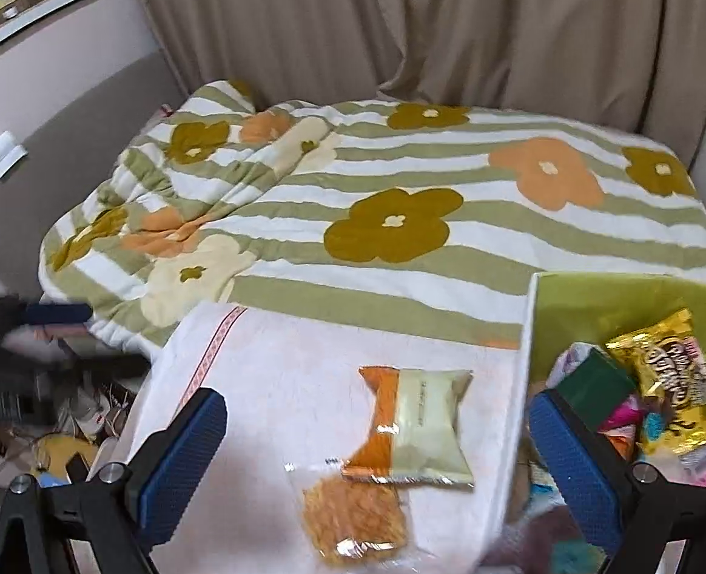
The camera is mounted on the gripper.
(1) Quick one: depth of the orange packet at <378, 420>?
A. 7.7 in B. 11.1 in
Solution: B. 11.1 in
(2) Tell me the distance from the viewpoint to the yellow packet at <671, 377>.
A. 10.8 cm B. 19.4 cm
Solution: B. 19.4 cm
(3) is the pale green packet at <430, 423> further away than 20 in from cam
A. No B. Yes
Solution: A. No
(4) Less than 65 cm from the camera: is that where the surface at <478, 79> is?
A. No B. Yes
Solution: A. No
